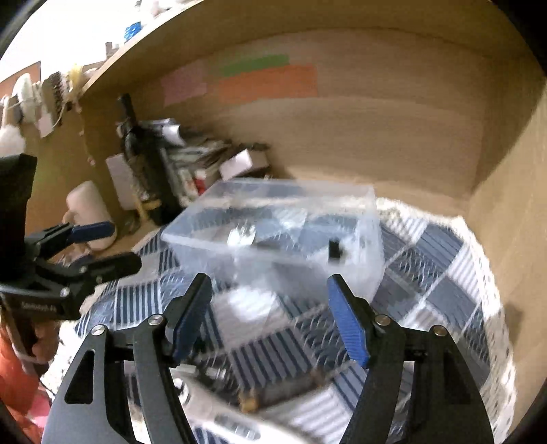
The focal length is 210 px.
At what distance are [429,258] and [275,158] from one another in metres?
0.335

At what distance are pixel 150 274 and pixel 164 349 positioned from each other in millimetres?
270

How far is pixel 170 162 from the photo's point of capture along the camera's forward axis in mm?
364

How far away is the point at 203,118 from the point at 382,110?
368 millimetres

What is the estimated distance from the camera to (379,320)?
0.071m

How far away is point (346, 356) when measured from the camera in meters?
0.167

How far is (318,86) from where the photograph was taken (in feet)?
0.955

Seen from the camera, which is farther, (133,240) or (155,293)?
(133,240)

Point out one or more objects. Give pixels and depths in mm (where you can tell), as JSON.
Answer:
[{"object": "clear plastic box", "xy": [362, 205]}, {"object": "cream jug", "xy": [85, 208]}, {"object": "dark bottle", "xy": [144, 154], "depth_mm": 319}]

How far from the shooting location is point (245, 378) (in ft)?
0.530

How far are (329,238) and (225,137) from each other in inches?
12.07

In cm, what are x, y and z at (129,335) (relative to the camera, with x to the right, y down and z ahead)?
(-5.6, 4.4, 6.3)

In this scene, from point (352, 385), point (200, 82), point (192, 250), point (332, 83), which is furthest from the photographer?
point (200, 82)

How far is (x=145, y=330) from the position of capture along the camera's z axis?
6.3 cm

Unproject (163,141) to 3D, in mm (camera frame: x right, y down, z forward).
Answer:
(-203, -164, 349)

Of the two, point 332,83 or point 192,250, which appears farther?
point 332,83

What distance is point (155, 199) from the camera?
1.200ft

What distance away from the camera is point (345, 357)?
0.166m
